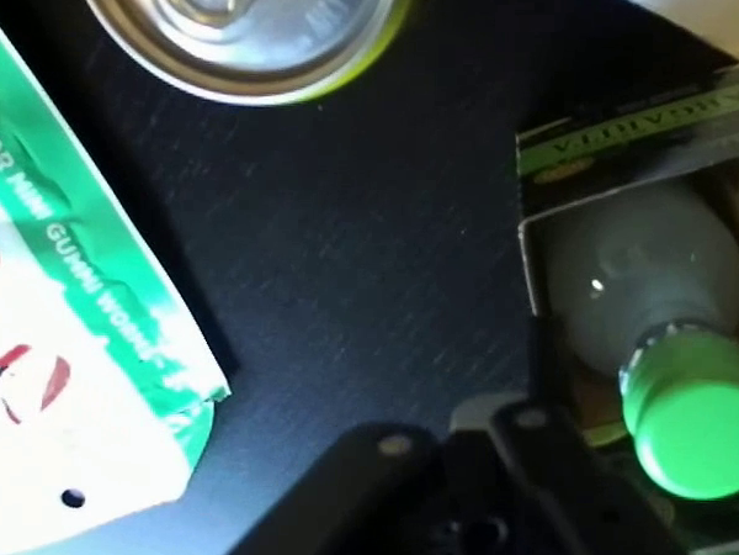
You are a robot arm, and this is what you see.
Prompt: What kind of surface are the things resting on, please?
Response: A dark, nearly black flat surface

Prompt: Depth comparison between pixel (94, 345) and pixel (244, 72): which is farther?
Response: Pixel (94, 345).

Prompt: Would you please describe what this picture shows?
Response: A gripper is held above a dark surface with a metal can, a green and white gummi worms package, and a green-capped bottle in an open cardboard carton.

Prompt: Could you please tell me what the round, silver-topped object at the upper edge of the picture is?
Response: A metal can

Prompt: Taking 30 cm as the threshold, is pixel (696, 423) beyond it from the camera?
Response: No.

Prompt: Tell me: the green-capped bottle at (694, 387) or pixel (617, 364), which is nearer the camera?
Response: The green-capped bottle at (694, 387).

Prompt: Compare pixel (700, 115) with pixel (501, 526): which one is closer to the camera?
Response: Pixel (501, 526).

